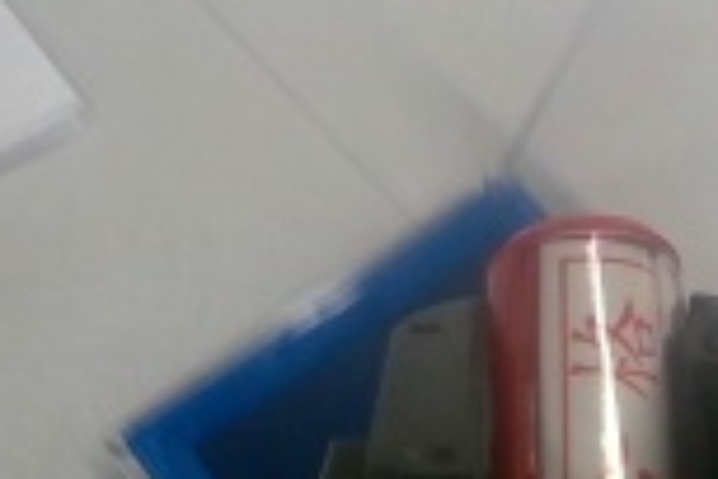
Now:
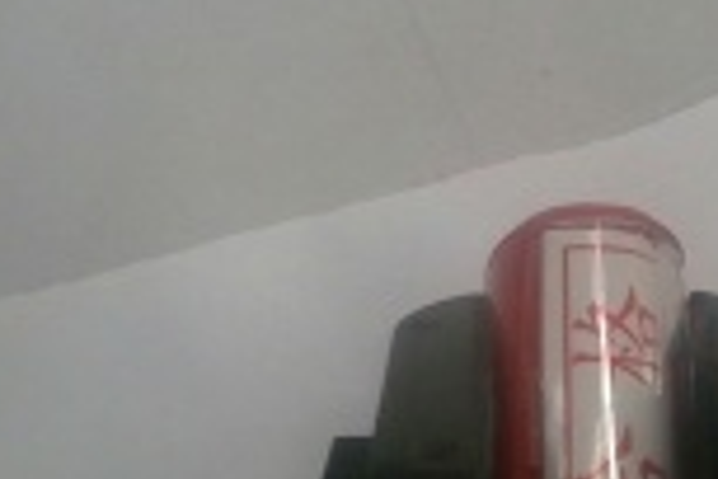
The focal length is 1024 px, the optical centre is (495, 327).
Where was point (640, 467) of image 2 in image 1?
moved
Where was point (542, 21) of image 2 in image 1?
out of view
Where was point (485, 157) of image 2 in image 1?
out of view
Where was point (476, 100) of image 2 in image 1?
out of view
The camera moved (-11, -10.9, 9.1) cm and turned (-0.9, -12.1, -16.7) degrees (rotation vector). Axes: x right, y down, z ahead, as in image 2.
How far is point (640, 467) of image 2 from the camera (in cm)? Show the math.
In image 1: it moved, so can't triangulate
Estimated depth: about 9.1 cm
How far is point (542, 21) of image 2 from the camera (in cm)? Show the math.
In image 1: out of view, so can't triangulate
Estimated depth: about 16.2 cm
